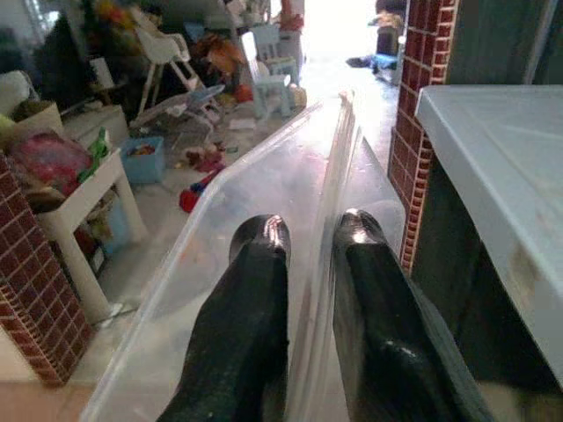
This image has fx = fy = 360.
As the crow flies, the surface at [60, 180] to the surface at [547, 243] is 108.3 centimeters.
As the crow flies, the surface at [12, 229] to the surface at [420, 194] is 83.5 centimeters.
Measured point to point, the surface at [320, 251] and the surface at [331, 319] are 1.7 centimeters apart.
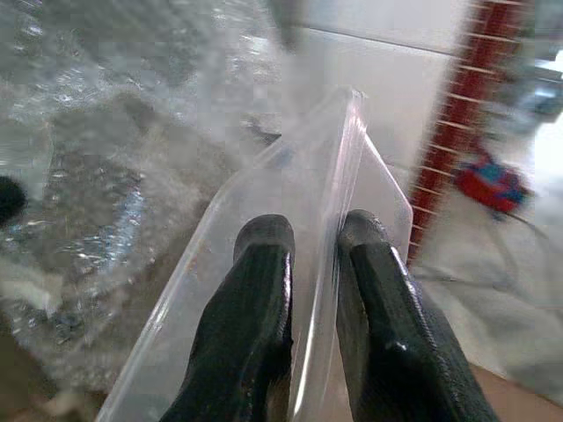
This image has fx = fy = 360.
As the crow flies, the surface at [410, 54] to the surface at [338, 221] is 59.4 centimeters.
As the crow flies, the surface at [267, 257] to the surface at [548, 313] is 121.7 centimeters.
Measured point to point, the surface at [421, 160] and the surface at [544, 356] are 65.4 centimeters apart.
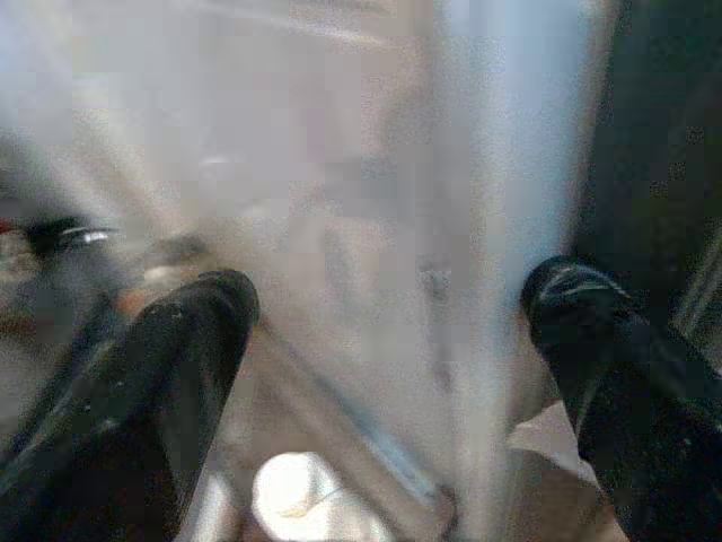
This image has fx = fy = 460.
As the crow flies, the surface at [522, 268] to the surface at [690, 368] is 3.8 centimeters.
As the crow flies, the surface at [482, 396] to the surface at [605, 86] is 8.2 centimeters.
Measured point to point, the surface at [570, 359] and the surface at [528, 32] are 5.5 centimeters apart.
